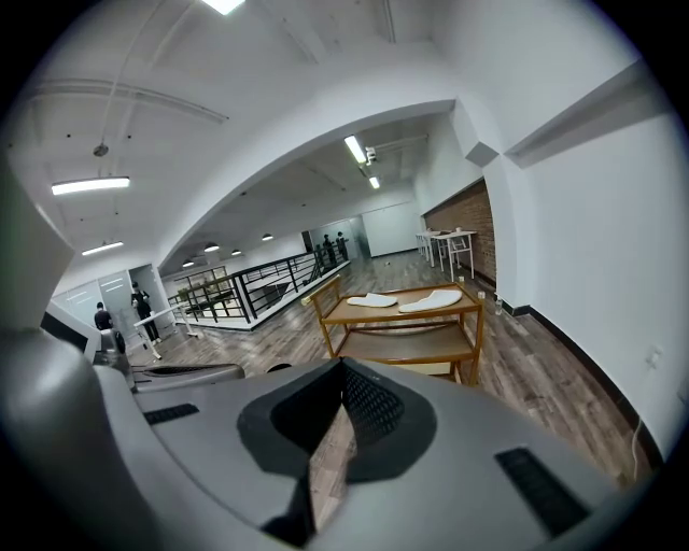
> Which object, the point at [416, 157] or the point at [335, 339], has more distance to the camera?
the point at [416, 157]
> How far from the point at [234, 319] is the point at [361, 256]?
about 14.2 ft
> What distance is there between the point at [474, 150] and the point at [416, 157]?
about 11.5 ft
